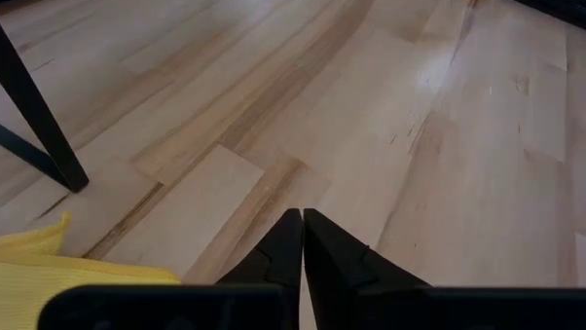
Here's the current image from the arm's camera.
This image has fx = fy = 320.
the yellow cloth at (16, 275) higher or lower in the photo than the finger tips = lower
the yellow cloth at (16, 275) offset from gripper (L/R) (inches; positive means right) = -5
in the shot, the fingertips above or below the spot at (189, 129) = below
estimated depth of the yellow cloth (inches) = 6
